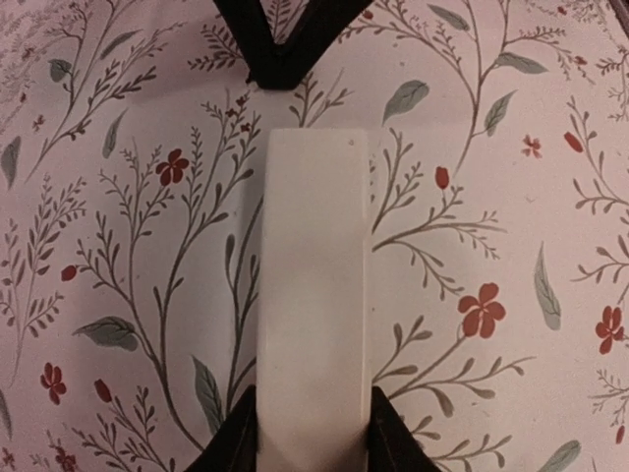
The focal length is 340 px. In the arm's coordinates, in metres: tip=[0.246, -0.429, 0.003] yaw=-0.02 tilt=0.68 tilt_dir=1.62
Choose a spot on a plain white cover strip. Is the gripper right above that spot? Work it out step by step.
Plain white cover strip: pixel (313, 364)
Going straight down, the gripper lands at: (312, 401)
Error right in the picture ≈ 0.001 m
Error up in the picture ≈ 0.016 m
Picture right, in the arm's axes = (cos(yaw), sin(yaw)) = (cos(-0.02), sin(-0.02)) = (1.000, -0.020)
Picture up, in the arm's axes = (-sin(yaw), cos(yaw)) = (0.020, 1.000)
Move = error right · picture right + error up · picture up = 0.001 · (1.000, -0.020) + 0.016 · (0.020, 1.000) = (0.001, 0.016) m
New position = tip + move = (0.246, -0.429) + (0.001, 0.016) = (0.247, -0.413) m
Length of the move = √(0.001² + 0.016²) = 0.016 m
Lined up (within 0.02 m)? 0.016 < 0.02, so yes
